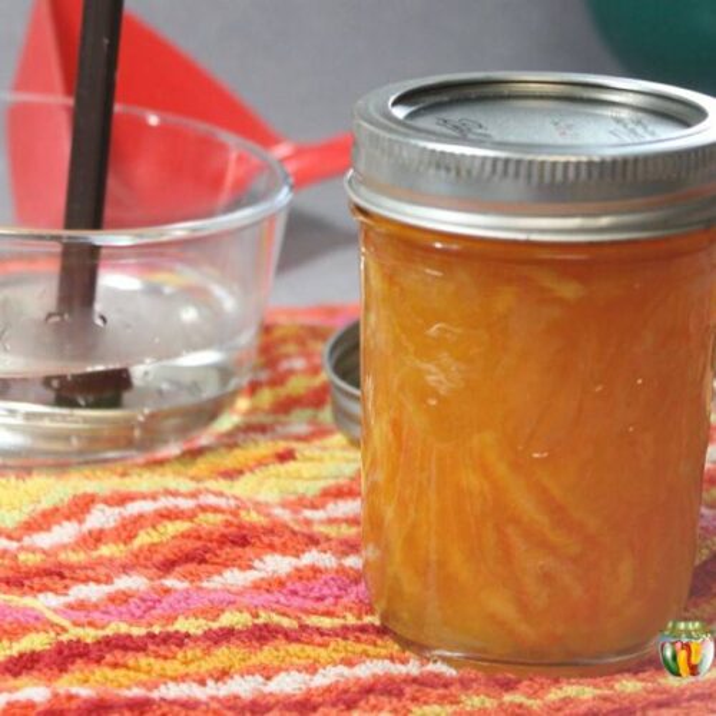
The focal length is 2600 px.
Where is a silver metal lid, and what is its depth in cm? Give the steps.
Pixel: (345, 378)
Edges: (342, 328), (350, 438)
Size in pixels = sqrt((350 - 342)**2 + (438 - 328)**2) = 110 px
True size ~ 2.6 cm
Depth = focal length * true size / size in pixels = 2600 * 2.6 / 110 = 61.5 cm
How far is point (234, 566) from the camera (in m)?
0.53
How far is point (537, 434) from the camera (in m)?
0.47
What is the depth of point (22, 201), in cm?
71.8
